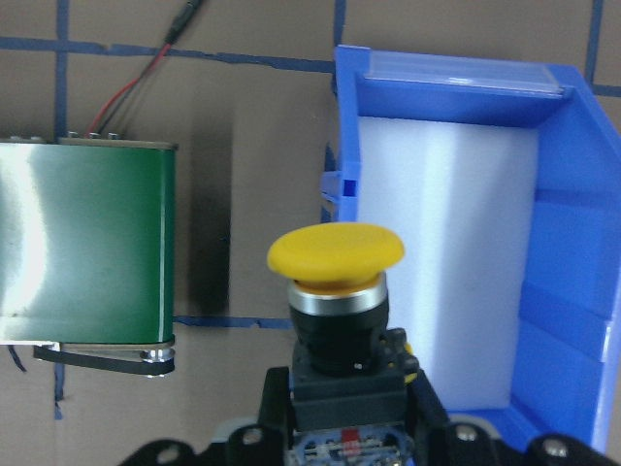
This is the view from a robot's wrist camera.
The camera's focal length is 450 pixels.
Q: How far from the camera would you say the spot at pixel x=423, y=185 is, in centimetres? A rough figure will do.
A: 39 cm
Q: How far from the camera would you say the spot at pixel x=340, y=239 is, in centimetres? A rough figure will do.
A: 14 cm
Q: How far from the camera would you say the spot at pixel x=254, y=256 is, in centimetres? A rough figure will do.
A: 42 cm
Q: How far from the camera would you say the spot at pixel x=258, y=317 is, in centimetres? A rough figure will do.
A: 43 cm
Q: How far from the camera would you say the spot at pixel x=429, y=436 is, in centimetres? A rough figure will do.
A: 12 cm
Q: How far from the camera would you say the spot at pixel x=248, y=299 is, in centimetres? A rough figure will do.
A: 43 cm
